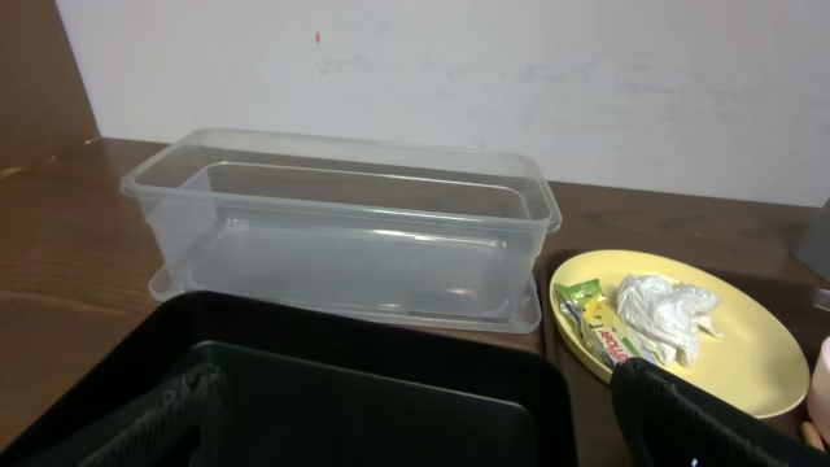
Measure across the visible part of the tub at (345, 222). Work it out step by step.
Actual size ≈ 29.3 cm
Opposite edges: (143, 211), (542, 246)
Apparent size = sqrt((542 - 143)^2 + (246 - 211)^2) = 401 px
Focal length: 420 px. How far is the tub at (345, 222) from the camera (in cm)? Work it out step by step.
Depth = focal length * actual size / apparent size = 420 * 29.3 / 401 = 30.7 cm
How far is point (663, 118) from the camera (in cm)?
55.7
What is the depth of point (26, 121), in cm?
54.4
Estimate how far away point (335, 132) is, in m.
0.61
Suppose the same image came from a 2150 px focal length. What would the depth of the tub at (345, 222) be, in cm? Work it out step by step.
Depth = focal length * actual size / apparent size = 2150 * 29.3 / 401 = 157.1 cm
